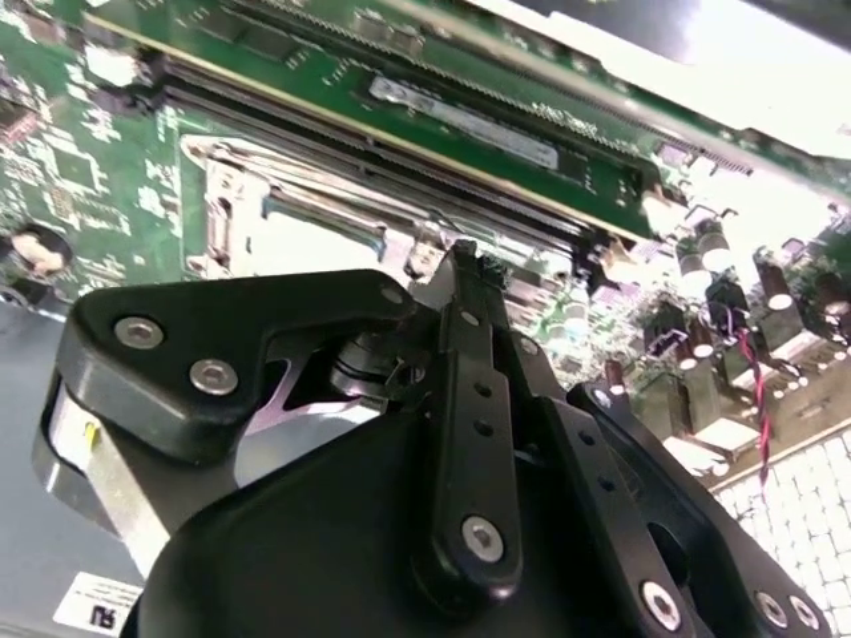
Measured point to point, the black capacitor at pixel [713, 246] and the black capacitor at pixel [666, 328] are 3.3 cm apart.
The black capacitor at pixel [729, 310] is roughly 1.1 cm across.
